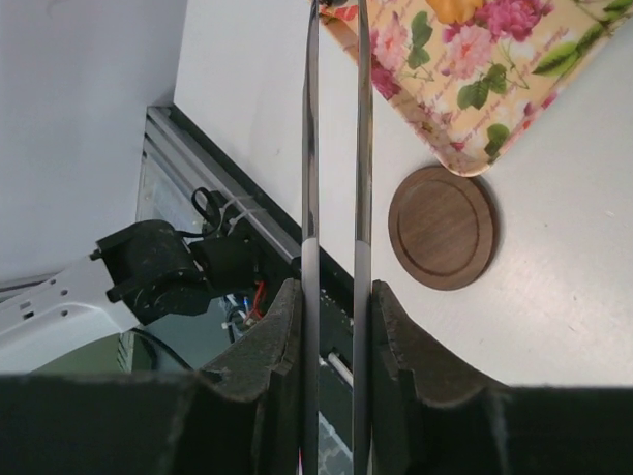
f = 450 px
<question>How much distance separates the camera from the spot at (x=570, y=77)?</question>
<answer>22.5 cm</answer>
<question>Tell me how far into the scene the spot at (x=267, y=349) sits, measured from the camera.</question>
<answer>8.8 cm</answer>
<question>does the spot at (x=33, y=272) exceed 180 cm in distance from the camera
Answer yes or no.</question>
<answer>No</answer>
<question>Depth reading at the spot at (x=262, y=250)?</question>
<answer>47.4 cm</answer>
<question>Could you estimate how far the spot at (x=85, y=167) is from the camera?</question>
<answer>66.7 cm</answer>
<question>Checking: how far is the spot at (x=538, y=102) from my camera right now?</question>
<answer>25.0 cm</answer>
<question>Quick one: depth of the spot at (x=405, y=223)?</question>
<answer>33.3 cm</answer>
